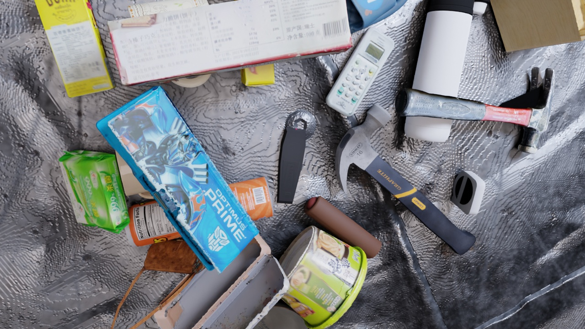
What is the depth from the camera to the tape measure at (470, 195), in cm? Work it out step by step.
Opposite edges: (473, 172), (462, 211)
True span across the line of sight ≈ 6.8 cm
Span in pixels = √((473 − 462)² + (211 − 172)²) = 41 px
Focal length ≈ 420 px
Distance from the camera = focal length × true span ÷ span in pixels = 420 × 6.8 ÷ 41 = 69.7 cm
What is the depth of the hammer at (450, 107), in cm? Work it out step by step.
Opposite edges: (396, 96), (550, 113)
True span across the line of sight ≈ 23.2 cm
Span in pixels = √((550 − 396)² + (113 − 96)²) = 155 px
Distance from the camera = focal length × true span ÷ span in pixels = 420 × 23.2 ÷ 155 = 62.9 cm
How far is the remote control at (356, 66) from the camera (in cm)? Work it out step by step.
Opposite edges: (383, 33), (336, 110)
True span across the line of sight ≈ 13.7 cm
Span in pixels = √((383 − 336)² + (110 − 33)²) = 90 px
Distance from the camera = focal length × true span ÷ span in pixels = 420 × 13.7 ÷ 90 = 63.9 cm
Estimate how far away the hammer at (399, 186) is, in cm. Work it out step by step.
Opposite edges: (368, 109), (466, 251)
True span across the line of sight ≈ 29.0 cm
Span in pixels = √((466 − 368)² + (251 − 109)²) = 173 px
Distance from the camera = focal length × true span ÷ span in pixels = 420 × 29.0 ÷ 173 = 70.4 cm
